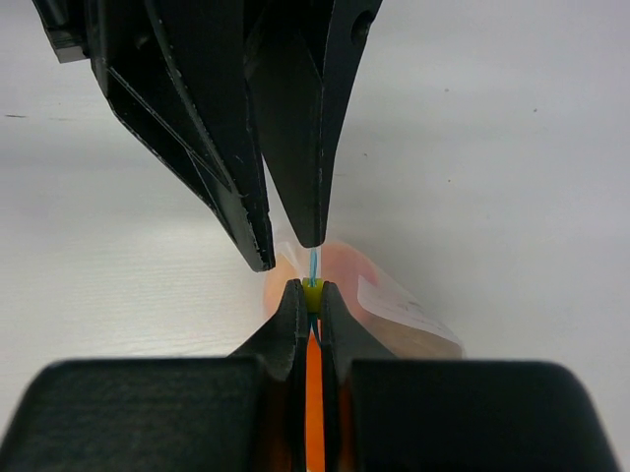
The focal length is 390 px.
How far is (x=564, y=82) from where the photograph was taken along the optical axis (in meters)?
0.384

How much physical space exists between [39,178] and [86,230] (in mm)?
59

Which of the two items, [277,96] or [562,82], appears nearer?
[277,96]

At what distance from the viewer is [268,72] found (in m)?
0.124

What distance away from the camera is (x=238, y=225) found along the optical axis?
0.127 m

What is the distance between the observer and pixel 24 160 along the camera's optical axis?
12.40 inches

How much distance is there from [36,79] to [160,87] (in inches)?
11.99

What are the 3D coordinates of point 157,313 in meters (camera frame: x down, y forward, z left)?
(0.059, 0.308, 0.130)

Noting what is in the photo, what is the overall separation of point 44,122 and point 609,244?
0.519 m

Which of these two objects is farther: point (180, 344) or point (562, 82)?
point (562, 82)

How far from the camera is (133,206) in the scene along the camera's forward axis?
0.319 m

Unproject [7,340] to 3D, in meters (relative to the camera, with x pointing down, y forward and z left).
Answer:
(0.077, 0.293, 0.239)

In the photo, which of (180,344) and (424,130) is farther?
(424,130)

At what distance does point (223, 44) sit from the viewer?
0.270 feet

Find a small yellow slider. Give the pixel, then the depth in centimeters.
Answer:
[312, 292], 13.0 centimeters

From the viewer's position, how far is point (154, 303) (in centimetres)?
30.9

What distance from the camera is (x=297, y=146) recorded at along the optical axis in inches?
5.04

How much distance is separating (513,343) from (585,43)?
0.317 m
